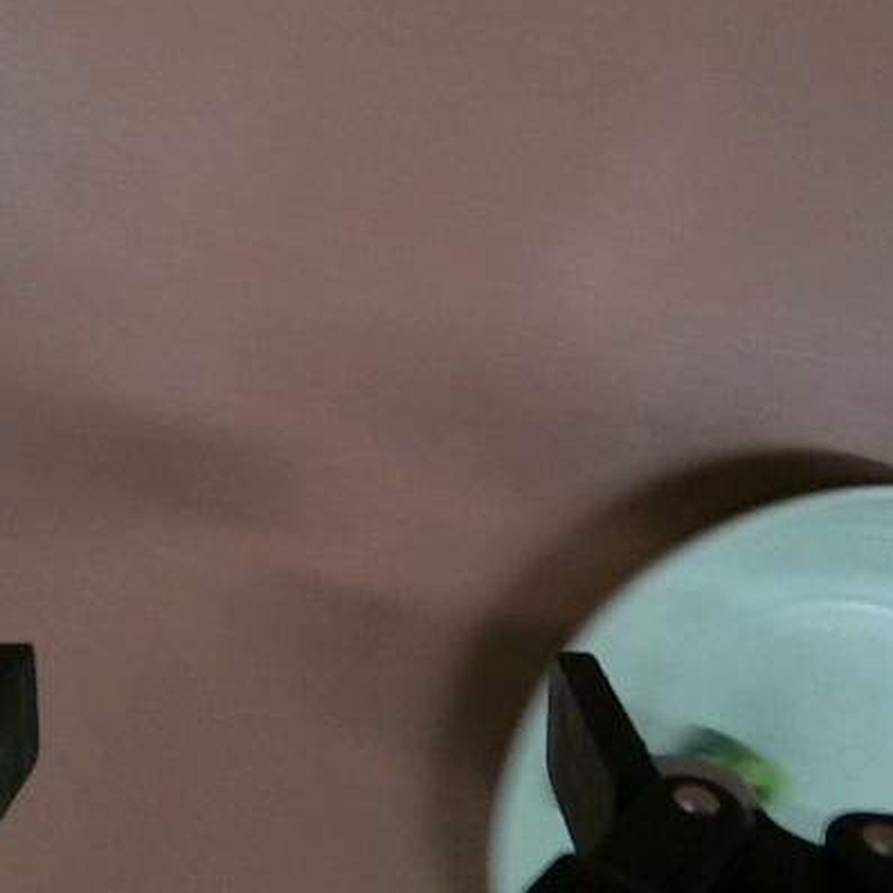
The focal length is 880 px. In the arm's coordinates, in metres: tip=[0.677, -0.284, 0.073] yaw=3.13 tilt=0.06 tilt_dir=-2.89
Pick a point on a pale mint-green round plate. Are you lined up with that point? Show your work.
Pale mint-green round plate: at (864, 633)
Spot straight below the gripper: (296, 566)
Error right in the image ~ 0.162 m
Error up in the image ~ -0.025 m
Image right, in the arm's axes = (cos(yaw), sin(yaw)) = (cos(3.13), sin(3.13)) = (-1.000, 0.012)
Image up, in the arm's axes = (-sin(yaw), cos(yaw)) = (-0.012, -1.000)
Move = error right * image right + error up * image up = 0.162 * (-1.000, 0.012) + (-0.025) * (-0.012, -1.000) = (-0.162, 0.027) m
Target = tip + move = (0.677, -0.284) + (-0.162, 0.027) = (0.515, -0.257) m
Length of the move = sqrt((-0.162)**2 + 0.027**2) = 0.164 m
Lined up (within 0.02 m)? 0.164 >= 0.02, so no
